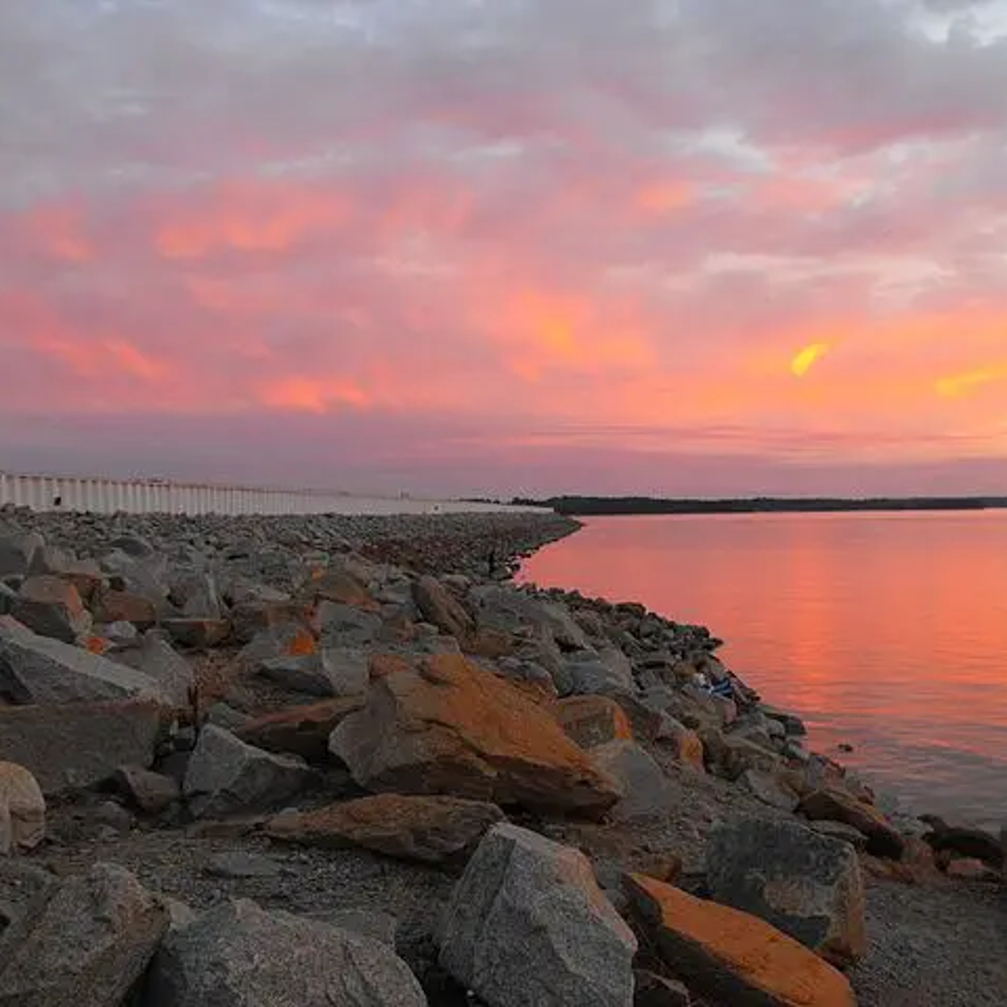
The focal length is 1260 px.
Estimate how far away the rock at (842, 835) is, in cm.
615.2
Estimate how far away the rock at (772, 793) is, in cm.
695.7
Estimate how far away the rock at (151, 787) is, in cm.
504.3
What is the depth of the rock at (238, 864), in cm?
431.2
